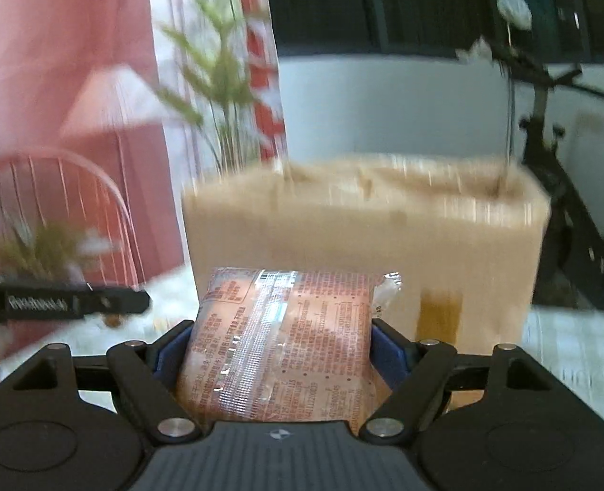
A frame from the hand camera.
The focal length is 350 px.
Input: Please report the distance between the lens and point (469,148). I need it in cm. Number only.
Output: 140.2
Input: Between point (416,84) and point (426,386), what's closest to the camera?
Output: point (426,386)
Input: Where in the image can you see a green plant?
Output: (216,81)
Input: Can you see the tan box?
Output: Yes
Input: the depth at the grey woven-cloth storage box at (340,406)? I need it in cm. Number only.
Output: Grey woven-cloth storage box not visible
